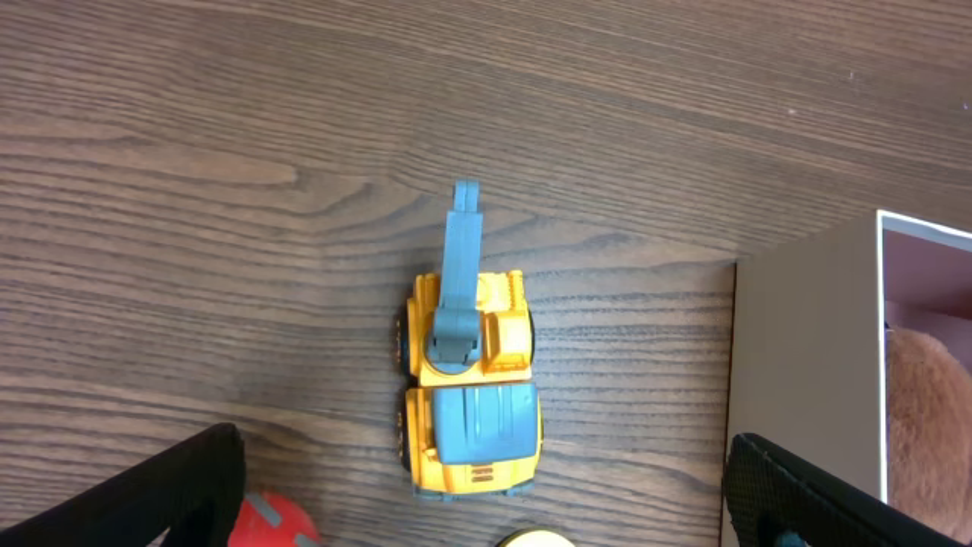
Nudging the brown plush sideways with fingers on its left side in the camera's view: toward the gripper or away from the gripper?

away from the gripper

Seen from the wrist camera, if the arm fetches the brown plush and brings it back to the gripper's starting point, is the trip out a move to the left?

no

